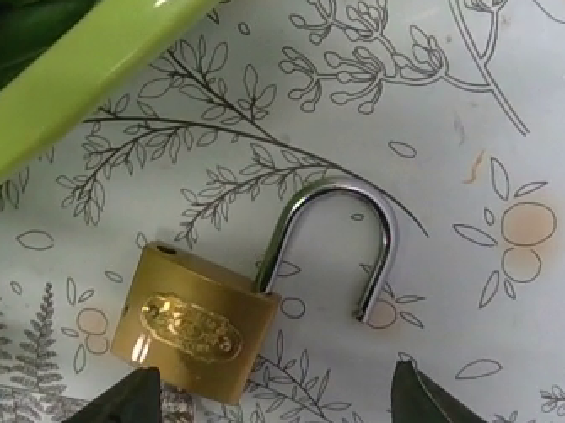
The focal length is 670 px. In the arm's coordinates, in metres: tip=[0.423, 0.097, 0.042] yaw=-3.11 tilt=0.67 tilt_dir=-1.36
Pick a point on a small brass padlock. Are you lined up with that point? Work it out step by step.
Small brass padlock: pixel (189, 329)
Spot straight below the gripper: (293, 348)
Gap right in the picture ≈ -0.025 m
Gap up in the picture ≈ 0.008 m
Picture right, in the arm's axes = (cos(yaw), sin(yaw)) = (cos(-3.11), sin(-3.11)) = (-1.000, -0.032)
Picture up, in the arm's axes = (-sin(yaw), cos(yaw)) = (0.032, -1.000)
Move = gap right * picture right + gap up * picture up = -0.025 * (-1.000, -0.032) + 0.008 * (0.032, -1.000) = (0.025, -0.007) m
Target = tip + move = (0.423, 0.097) + (0.025, -0.007) = (0.448, 0.090) m
Distance to move = sqrt(0.025^2 + (-0.007)^2) = 0.026 m
Lined up (within 0.02 m)? 0.026 >= 0.02, so no
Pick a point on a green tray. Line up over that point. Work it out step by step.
Green tray: pixel (80, 90)
Spot straight below the gripper: (293, 348)
Gap right in the picture ≈ -0.017 m
Gap up in the picture ≈ 0.059 m
Picture right, in the arm's axes = (cos(yaw), sin(yaw)) = (cos(-3.11), sin(-3.11)) = (-1.000, -0.032)
Picture up, in the arm's axes = (-sin(yaw), cos(yaw)) = (0.032, -1.000)
Move = gap right * picture right + gap up * picture up = -0.017 * (-1.000, -0.032) + 0.059 * (0.032, -1.000) = (0.019, -0.058) m
Target = tip + move = (0.423, 0.097) + (0.019, -0.058) = (0.442, 0.039) m
Distance to move = sqrt(0.019^2 + (-0.058)^2) = 0.061 m
Already lined up (within 0.02 m)? 0.061 >= 0.02, so no
